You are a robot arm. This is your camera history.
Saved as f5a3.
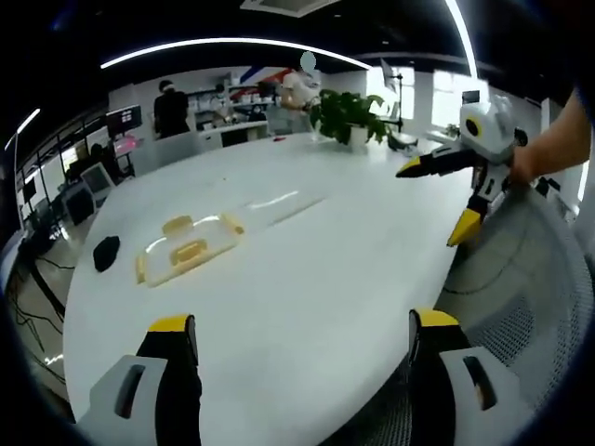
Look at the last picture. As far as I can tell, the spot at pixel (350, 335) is 172 mm from the camera.
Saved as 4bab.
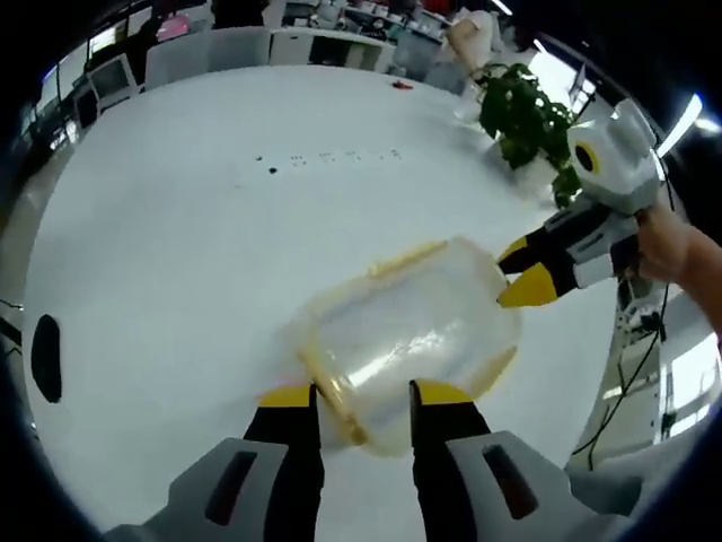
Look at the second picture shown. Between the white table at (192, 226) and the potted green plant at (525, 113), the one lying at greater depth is the potted green plant.
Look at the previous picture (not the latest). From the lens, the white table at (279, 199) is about 427 mm away.
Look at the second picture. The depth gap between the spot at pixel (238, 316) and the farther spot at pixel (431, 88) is 626 mm.
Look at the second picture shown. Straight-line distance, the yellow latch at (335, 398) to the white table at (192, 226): 219 mm.
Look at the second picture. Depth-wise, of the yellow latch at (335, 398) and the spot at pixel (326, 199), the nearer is the yellow latch at (335, 398).
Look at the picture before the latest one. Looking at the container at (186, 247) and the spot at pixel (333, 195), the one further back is the spot at pixel (333, 195).
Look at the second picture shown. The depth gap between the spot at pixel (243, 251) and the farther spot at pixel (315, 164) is 88 mm.
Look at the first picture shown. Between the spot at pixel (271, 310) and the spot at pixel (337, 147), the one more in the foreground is the spot at pixel (271, 310).
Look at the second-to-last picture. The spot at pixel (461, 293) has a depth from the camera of 193 mm.
